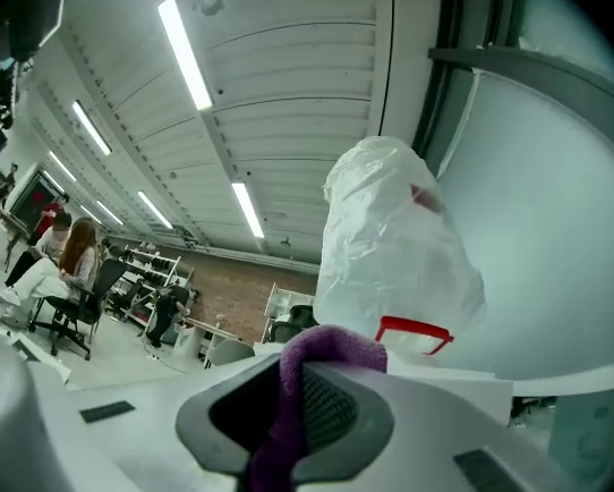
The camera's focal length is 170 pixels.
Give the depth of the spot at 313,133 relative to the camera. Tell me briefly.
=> The camera is 1.75 metres from the spot at 313,133.
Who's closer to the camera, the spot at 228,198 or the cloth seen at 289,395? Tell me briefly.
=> The cloth seen at 289,395, by the look of it.
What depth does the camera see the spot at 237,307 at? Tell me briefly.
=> It's 3.29 metres away.
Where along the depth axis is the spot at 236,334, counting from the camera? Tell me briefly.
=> Estimated at 2.96 metres.
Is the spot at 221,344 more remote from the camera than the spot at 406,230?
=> yes
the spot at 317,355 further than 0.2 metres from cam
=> no
